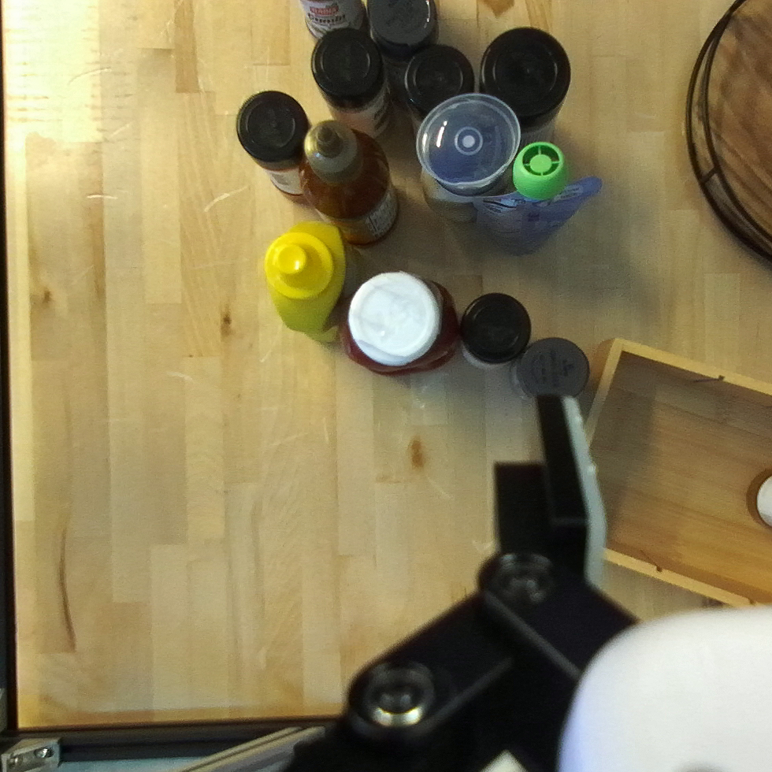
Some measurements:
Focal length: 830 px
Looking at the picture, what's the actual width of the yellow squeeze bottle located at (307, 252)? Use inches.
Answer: 1.8 inches
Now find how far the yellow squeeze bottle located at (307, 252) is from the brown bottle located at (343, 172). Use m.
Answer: 0.051 meters
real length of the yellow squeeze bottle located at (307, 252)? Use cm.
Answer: 6.8 centimeters
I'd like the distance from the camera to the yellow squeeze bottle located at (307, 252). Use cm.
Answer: 47.8 centimeters
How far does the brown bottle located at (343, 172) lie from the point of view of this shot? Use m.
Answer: 0.478 meters
